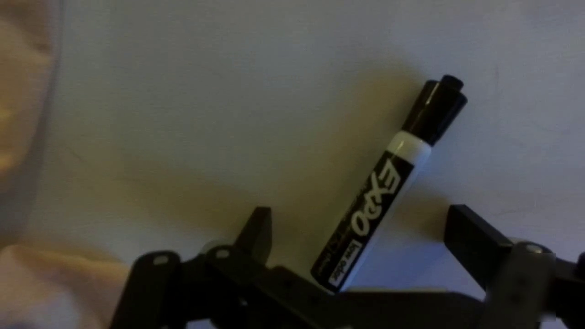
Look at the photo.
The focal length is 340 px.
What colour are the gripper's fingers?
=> The gripper's fingers are black.
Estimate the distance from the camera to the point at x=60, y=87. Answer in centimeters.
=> About 14.2 cm from the camera.
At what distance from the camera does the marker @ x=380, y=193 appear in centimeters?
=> Maybe 14.0 cm.
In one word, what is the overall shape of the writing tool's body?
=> Cylindrical
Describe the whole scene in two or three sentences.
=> An Expo marker lies diagonally on a plain, pale surface, between the two black fingers of a gripper that reach in from the bottom of the photo. Some soft-looking, pinkish-beige material is at the left edge. The lighting is dim and the image is a little blurry.
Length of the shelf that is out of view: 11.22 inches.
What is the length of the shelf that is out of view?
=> 11.22 inches
